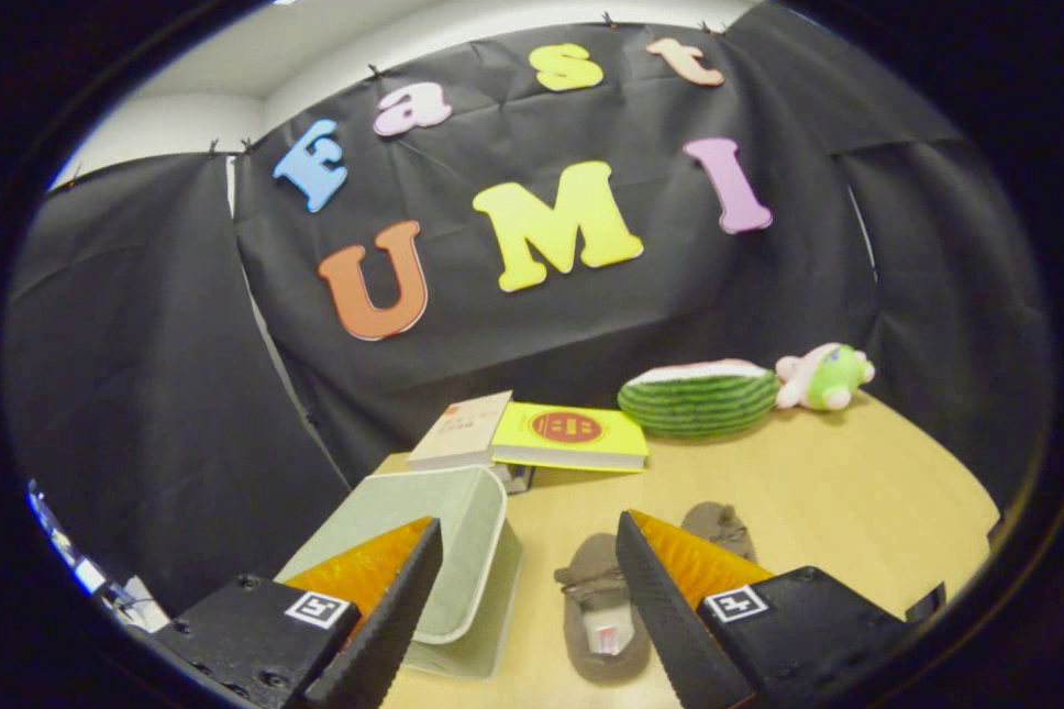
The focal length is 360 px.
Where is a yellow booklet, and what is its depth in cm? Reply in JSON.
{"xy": [571, 438], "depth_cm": 60.3}
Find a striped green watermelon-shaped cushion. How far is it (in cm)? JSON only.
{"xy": [702, 399], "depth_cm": 55.4}
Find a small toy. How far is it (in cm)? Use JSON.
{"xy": [824, 375], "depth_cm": 47.8}
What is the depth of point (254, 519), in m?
0.708
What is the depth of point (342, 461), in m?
1.024
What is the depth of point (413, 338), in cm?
90.3
